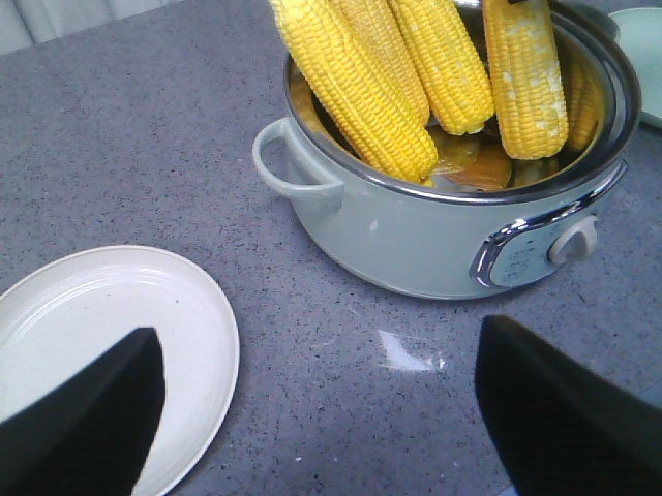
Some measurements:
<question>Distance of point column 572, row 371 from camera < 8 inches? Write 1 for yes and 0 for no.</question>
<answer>1</answer>
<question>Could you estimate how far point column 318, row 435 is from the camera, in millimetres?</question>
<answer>The camera sees point column 318, row 435 at a depth of 349 millimetres.</answer>
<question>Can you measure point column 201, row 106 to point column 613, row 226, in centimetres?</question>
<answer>The distance of point column 201, row 106 from point column 613, row 226 is about 41.4 centimetres.</answer>
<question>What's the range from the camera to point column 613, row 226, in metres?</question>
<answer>The camera sees point column 613, row 226 at a depth of 0.446 metres.</answer>
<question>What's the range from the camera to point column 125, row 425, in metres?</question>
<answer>Point column 125, row 425 sits 0.097 metres from the camera.</answer>
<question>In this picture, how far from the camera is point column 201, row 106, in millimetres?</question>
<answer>The estimated depth of point column 201, row 106 from the camera is 549 millimetres.</answer>
